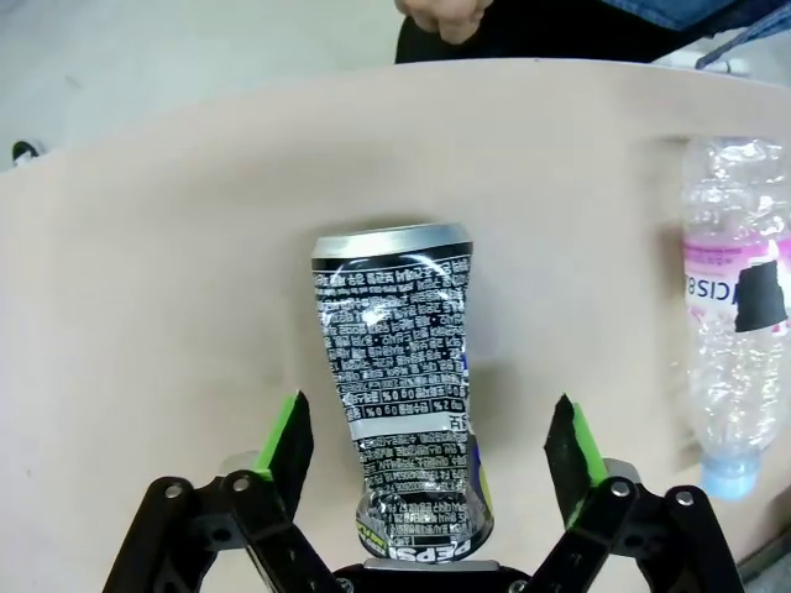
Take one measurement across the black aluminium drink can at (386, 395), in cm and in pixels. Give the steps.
Real span: about 3.7 cm
Opposite edges: (340, 399), (469, 390)
Apparent span = sqrt((469 - 340)^2 + (399 - 390)^2) = 129 px
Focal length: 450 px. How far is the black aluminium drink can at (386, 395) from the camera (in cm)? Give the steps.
Distance = focal length * real span / apparent span = 450 * 3.7 / 129 = 12.9 cm
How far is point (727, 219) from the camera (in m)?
0.138
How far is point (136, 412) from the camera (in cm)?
16.2
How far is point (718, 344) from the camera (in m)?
0.148
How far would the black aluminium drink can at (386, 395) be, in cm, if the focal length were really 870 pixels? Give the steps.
Distance = focal length * real span / apparent span = 870 * 3.7 / 129 = 25.0 cm
